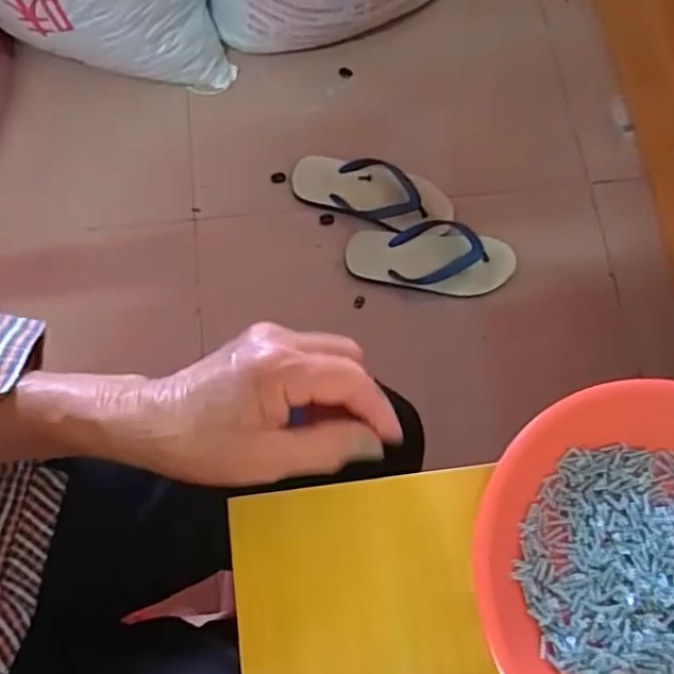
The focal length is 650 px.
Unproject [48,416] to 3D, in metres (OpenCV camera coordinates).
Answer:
(-0.139, 0.038, 0.310)

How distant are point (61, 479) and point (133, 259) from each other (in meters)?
0.568

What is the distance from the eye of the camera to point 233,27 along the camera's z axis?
0.978 metres

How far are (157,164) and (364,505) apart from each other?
76.7cm

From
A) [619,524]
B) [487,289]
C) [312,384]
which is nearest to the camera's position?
[312,384]

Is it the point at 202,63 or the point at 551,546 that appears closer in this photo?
the point at 551,546

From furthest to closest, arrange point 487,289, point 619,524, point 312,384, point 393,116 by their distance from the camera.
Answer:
point 393,116
point 487,289
point 619,524
point 312,384

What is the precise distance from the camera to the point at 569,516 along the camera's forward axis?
1.132 ft

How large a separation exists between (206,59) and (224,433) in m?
0.846

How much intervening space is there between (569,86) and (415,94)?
0.807 ft

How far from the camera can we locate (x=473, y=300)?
91.0 centimetres

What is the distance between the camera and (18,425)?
31.3cm

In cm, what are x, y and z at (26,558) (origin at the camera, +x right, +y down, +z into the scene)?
(-18.8, 13.4, 39.0)

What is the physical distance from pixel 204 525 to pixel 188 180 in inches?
25.33

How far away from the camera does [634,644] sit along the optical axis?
32.3cm

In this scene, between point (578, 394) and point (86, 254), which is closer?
point (578, 394)

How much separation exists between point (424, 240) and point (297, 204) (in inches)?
7.67

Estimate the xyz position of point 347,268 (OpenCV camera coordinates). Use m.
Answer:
(0.014, -0.098, 0.924)

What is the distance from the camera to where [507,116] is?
1075mm

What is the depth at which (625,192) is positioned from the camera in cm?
96.3

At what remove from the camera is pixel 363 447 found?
0.331m

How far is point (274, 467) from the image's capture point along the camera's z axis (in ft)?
1.036

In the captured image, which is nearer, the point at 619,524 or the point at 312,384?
the point at 312,384
